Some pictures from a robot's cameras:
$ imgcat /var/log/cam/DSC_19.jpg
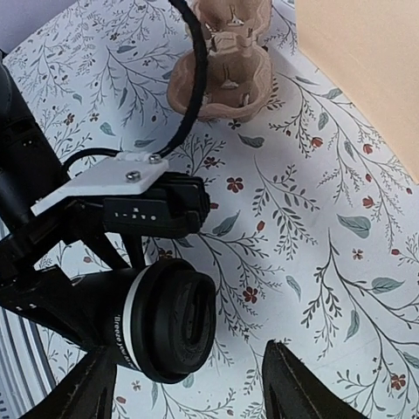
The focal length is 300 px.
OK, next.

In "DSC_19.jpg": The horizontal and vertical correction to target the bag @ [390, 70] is 0.17 metres right and 0.11 metres up.
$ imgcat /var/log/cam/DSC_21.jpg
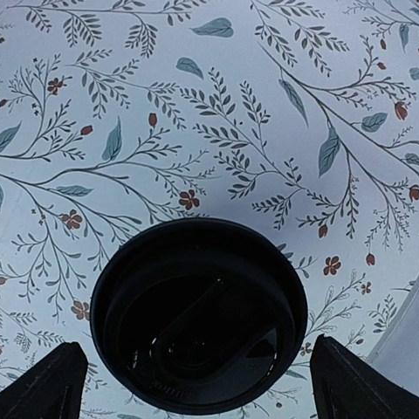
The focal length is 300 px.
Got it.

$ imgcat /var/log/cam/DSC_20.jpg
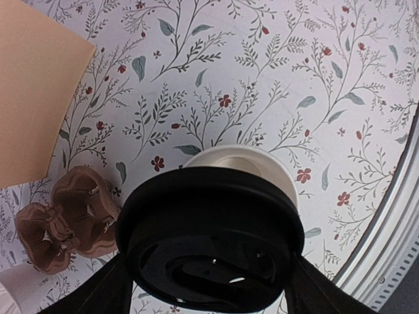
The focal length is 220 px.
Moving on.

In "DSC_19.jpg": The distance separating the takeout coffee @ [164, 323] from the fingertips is 0.07 metres.
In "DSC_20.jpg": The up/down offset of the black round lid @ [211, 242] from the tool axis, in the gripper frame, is 0.03 metres up.
